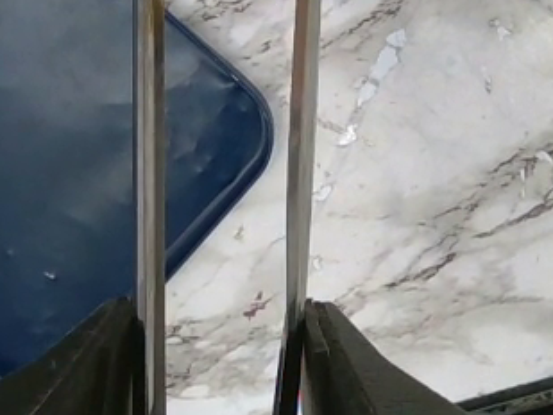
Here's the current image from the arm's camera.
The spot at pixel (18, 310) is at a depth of 11.8 in.
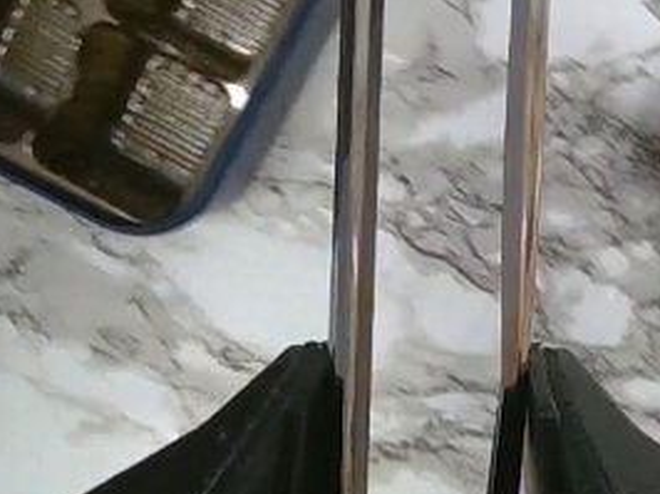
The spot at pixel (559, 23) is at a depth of 11.6 in.
